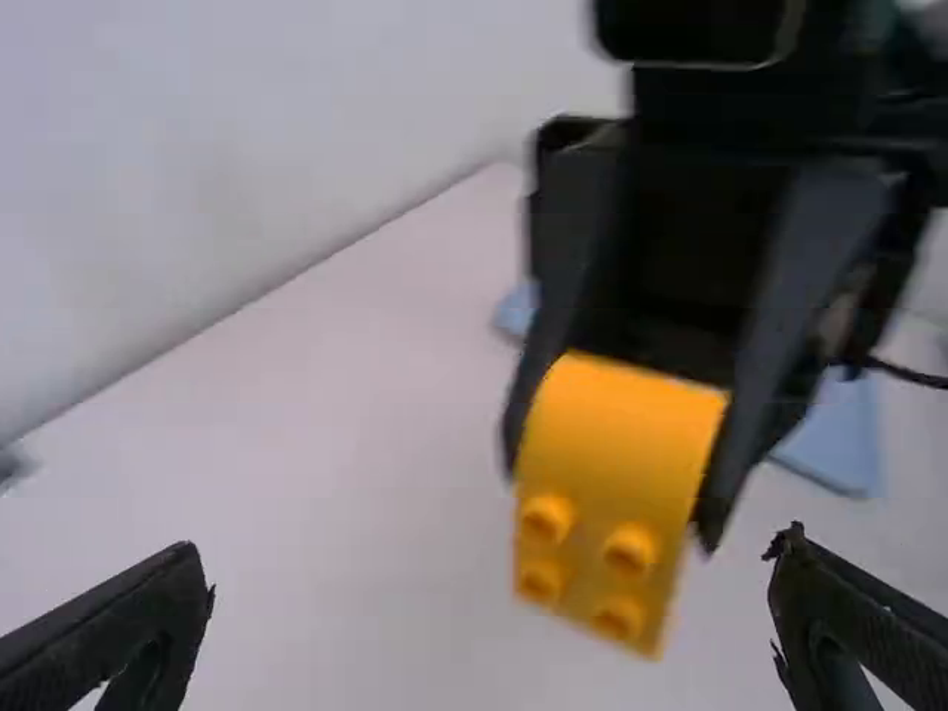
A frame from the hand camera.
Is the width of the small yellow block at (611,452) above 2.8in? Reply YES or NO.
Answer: NO
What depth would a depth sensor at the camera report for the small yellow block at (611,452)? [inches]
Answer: 3.8in
